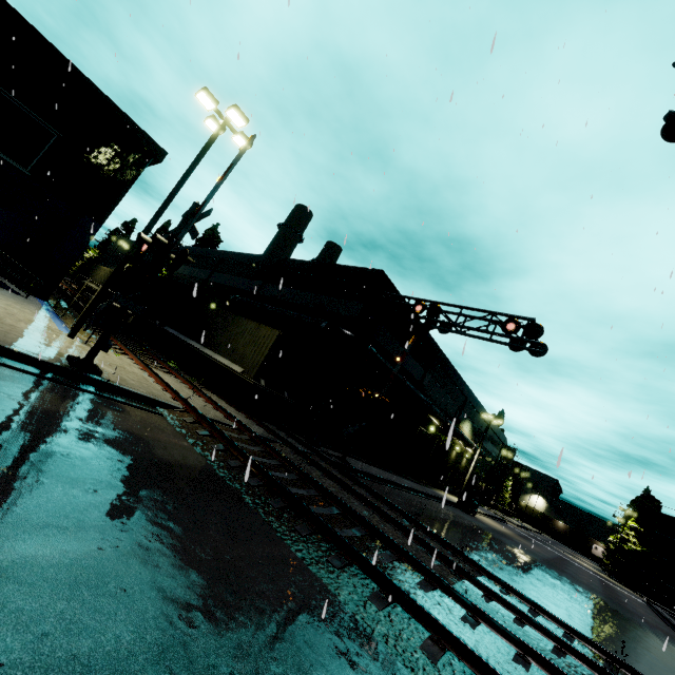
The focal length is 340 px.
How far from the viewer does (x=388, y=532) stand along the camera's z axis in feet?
30.3

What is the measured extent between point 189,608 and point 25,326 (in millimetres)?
10135

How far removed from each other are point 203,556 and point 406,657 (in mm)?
2758

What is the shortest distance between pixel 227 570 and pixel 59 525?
6.04ft

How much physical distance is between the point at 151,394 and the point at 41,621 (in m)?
7.58

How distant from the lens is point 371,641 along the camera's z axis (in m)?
4.16

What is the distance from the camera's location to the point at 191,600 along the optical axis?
3.28m

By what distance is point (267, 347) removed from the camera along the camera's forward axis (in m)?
16.2

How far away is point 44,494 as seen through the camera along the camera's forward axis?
3662 mm

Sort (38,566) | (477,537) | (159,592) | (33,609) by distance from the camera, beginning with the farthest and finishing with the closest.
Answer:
(477,537) > (159,592) > (38,566) > (33,609)

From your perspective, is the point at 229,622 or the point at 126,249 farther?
the point at 126,249

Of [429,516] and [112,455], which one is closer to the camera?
[112,455]

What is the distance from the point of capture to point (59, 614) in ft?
8.16

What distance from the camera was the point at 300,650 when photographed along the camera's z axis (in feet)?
11.2

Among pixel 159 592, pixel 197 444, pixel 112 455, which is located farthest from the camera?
pixel 197 444

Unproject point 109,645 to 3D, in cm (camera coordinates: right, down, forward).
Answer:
(-166, 224, 246)

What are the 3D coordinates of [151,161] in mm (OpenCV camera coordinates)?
(-11316, -10675, 20516)

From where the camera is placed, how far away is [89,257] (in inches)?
2714

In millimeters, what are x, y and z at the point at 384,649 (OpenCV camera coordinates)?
(577, 3834, 4152)

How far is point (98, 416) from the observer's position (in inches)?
262

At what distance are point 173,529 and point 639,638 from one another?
806 inches

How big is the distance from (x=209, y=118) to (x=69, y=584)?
1528cm

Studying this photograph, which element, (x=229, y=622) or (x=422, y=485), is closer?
(x=229, y=622)
